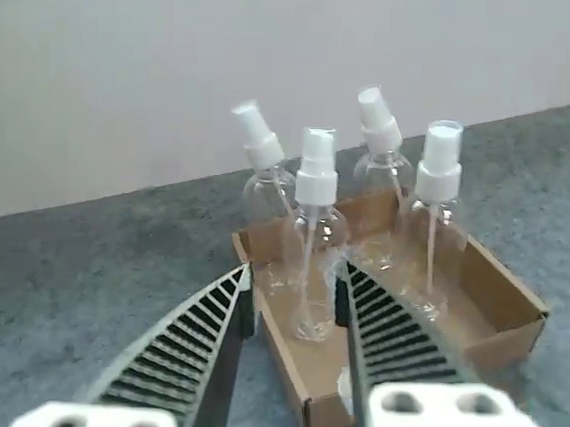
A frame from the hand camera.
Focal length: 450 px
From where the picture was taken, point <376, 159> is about 30.0 cm away.
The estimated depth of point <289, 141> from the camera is 49.0 cm.
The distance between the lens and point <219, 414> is 9.8 cm.
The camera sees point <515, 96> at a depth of 52.8 cm.
